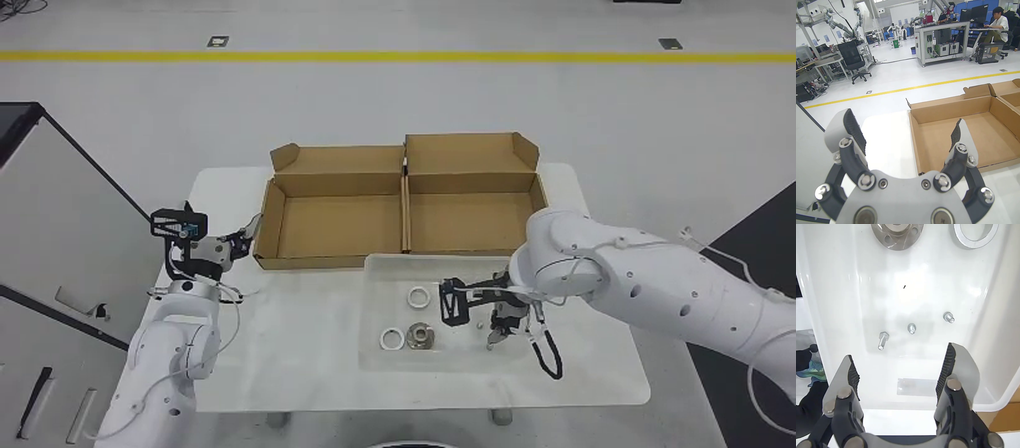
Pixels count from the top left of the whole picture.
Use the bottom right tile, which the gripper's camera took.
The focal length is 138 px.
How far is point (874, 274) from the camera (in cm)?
17.1
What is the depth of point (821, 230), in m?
0.145
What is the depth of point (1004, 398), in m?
0.153
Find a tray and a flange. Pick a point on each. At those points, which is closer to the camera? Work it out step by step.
Tray: at (931, 279), depth ≈ 17.3 cm
Flange: at (880, 231), depth ≈ 13.9 cm
Depths: 13.9 < 17.3
Answer: flange
